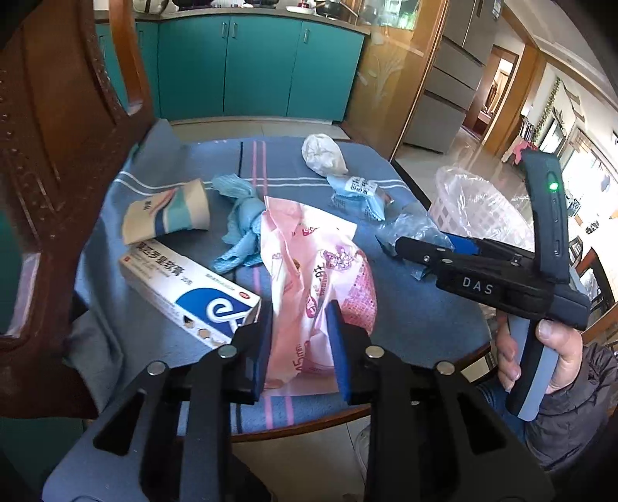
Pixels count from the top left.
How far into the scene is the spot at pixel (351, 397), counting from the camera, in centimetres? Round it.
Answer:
The spot at pixel (351, 397) sits about 6 centimetres away.
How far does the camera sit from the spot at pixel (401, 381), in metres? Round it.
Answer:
I'd say 0.06 metres.
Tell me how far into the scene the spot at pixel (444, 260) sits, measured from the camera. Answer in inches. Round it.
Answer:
Approximately 5 inches.
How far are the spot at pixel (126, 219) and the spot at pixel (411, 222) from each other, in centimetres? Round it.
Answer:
I'd say 26 centimetres.
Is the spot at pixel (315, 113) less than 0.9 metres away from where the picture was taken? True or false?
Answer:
False
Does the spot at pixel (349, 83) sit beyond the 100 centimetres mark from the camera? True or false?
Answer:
True
